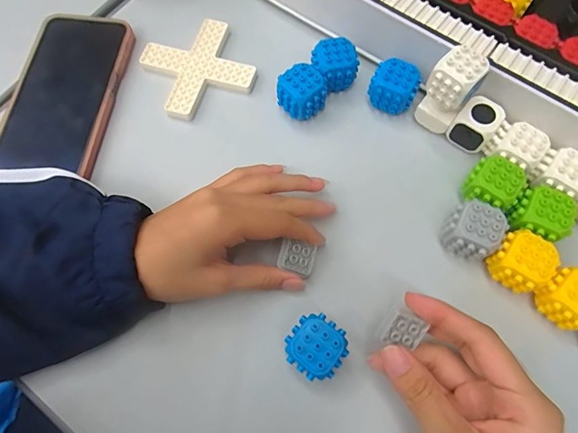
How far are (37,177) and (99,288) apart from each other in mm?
100

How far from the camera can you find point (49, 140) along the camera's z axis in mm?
325

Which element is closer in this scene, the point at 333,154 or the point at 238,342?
the point at 238,342

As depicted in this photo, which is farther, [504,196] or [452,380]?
[504,196]

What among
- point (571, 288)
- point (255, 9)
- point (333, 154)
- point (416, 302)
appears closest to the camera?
point (416, 302)

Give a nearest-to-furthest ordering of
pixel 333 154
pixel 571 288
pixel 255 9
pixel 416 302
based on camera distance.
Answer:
pixel 416 302 < pixel 571 288 < pixel 333 154 < pixel 255 9

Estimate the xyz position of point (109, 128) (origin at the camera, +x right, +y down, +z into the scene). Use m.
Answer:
(-0.156, -0.076, 0.337)

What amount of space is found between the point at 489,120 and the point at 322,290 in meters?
0.18

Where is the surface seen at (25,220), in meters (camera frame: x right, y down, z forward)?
(-0.176, 0.003, 0.260)

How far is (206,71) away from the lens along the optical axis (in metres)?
0.35

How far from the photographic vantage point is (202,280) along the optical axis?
9.79 inches

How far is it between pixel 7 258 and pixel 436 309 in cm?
26.3

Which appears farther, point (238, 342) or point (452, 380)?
point (238, 342)

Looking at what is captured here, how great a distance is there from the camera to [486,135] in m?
0.29

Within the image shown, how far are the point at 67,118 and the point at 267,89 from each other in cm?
17.2

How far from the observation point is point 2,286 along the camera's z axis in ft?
0.80

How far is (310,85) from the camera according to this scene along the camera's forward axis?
1.009 ft

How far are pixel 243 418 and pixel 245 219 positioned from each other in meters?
0.13

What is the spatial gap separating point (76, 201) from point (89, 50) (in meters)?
0.16

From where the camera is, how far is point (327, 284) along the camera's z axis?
288 mm

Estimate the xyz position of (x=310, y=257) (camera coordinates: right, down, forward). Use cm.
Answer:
(1.5, 3.0, 28.4)

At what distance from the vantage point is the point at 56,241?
0.25m

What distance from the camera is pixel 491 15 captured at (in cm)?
31.4
